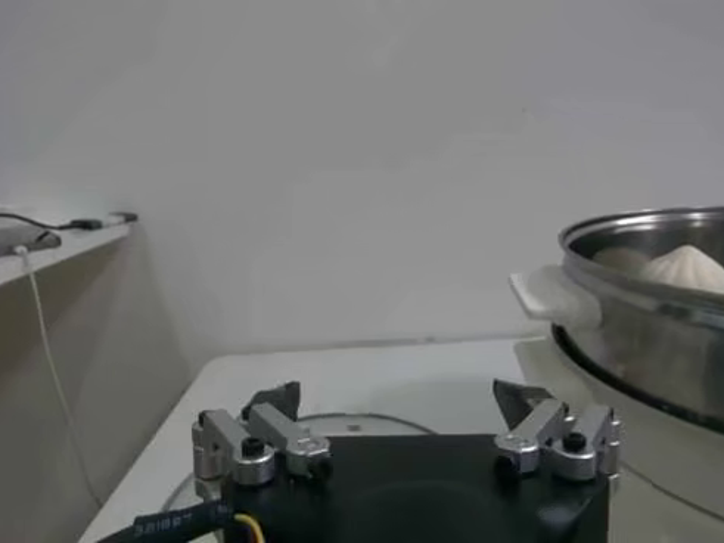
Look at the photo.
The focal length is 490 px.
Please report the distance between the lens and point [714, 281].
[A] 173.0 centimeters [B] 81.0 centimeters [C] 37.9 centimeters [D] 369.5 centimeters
[C] 37.9 centimeters
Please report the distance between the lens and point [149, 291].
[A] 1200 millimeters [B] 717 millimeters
[B] 717 millimeters
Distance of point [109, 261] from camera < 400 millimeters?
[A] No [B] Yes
[A] No
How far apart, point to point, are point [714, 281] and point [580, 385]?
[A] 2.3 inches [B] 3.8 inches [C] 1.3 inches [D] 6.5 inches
[D] 6.5 inches
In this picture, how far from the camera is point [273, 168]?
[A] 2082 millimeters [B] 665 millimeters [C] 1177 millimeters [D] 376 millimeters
[B] 665 millimeters
